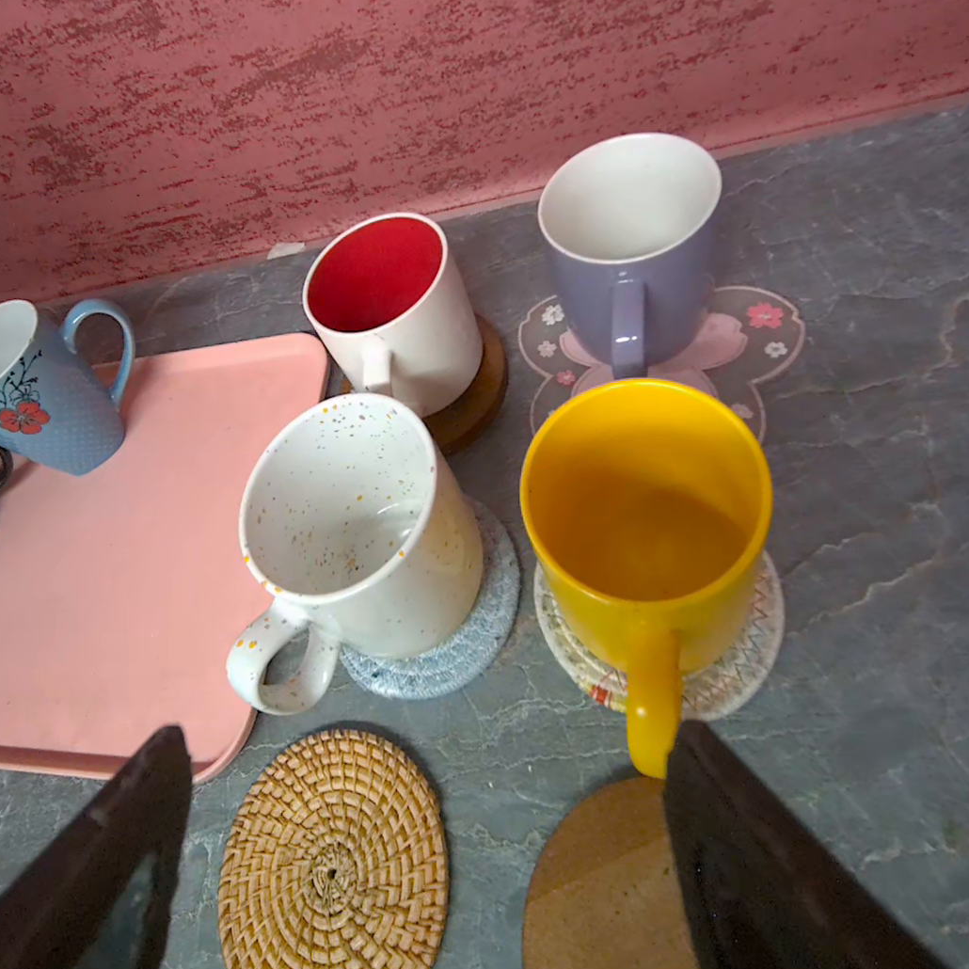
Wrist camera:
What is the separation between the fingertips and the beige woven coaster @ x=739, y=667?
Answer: roughly 222 millimetres
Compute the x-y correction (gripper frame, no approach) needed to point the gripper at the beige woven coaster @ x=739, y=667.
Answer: right: 135 millimetres; down: 123 millimetres
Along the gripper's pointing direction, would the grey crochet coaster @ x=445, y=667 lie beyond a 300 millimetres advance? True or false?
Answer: false
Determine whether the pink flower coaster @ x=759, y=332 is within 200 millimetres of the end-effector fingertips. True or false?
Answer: false
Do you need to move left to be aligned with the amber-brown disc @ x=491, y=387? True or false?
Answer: false
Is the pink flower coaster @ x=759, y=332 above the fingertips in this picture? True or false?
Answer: true
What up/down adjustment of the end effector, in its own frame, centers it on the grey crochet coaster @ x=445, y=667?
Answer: down: 155 millimetres
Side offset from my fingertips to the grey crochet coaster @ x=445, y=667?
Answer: right: 15 millimetres
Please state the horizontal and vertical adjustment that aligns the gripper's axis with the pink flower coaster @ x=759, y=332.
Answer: right: 190 millimetres; down: 37 millimetres
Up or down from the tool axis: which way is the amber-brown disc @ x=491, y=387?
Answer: down
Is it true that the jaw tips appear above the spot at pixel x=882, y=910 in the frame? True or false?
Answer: true
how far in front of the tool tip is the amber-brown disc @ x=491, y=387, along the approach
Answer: roughly 279 millimetres
